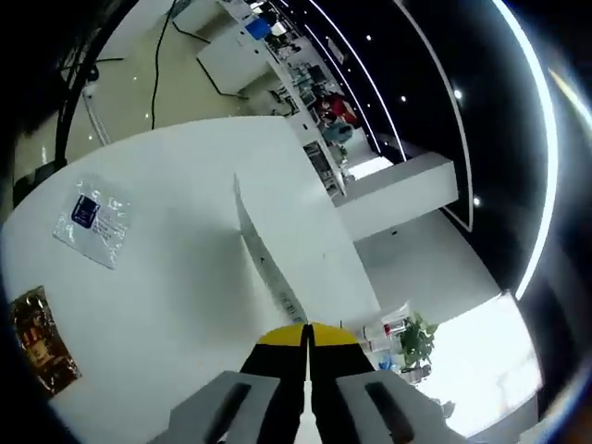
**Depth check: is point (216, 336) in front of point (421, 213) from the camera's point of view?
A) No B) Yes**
B

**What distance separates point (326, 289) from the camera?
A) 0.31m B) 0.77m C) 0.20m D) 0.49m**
D

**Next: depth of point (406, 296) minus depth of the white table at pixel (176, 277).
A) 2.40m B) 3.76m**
A

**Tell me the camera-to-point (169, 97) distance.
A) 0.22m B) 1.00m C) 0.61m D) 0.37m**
B

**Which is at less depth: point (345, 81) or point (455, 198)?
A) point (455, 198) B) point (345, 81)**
A

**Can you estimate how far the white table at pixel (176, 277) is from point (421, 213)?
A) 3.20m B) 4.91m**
A

